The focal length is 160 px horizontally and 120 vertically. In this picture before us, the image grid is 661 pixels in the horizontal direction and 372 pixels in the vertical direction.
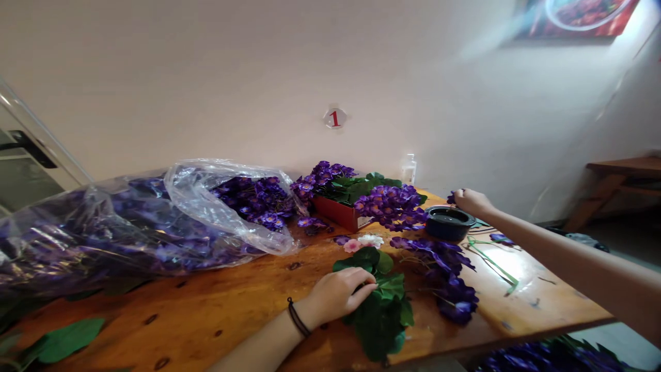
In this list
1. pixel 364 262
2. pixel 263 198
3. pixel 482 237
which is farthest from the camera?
pixel 263 198

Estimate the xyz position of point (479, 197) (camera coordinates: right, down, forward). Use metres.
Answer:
(0.330, 0.032, 0.358)

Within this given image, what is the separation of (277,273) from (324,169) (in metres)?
0.422

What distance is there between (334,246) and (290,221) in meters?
0.203

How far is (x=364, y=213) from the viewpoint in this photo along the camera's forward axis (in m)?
0.408

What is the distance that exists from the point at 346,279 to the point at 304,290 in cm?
13.0

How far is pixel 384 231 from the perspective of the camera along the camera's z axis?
0.489m

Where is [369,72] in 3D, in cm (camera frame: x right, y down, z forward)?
(15.9, -59.3, 63.8)

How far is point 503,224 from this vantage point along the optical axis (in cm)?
28.7

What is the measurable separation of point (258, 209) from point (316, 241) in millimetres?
267

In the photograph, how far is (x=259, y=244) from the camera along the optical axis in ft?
1.134

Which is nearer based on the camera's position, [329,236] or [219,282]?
[219,282]

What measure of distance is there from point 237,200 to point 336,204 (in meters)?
0.378

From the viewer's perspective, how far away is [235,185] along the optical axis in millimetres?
607

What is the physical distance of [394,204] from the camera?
1.183 ft

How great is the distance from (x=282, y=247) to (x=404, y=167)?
728 mm

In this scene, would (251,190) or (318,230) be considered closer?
(318,230)

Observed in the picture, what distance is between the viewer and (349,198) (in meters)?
0.519

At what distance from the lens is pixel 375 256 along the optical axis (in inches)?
13.62

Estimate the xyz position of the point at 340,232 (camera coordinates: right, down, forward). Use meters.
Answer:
(0.034, 0.190, 0.507)

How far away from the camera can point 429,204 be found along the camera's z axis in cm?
64.8

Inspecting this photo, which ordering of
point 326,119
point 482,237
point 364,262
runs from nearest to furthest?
1. point 364,262
2. point 482,237
3. point 326,119

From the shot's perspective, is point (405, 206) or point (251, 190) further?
point (251, 190)
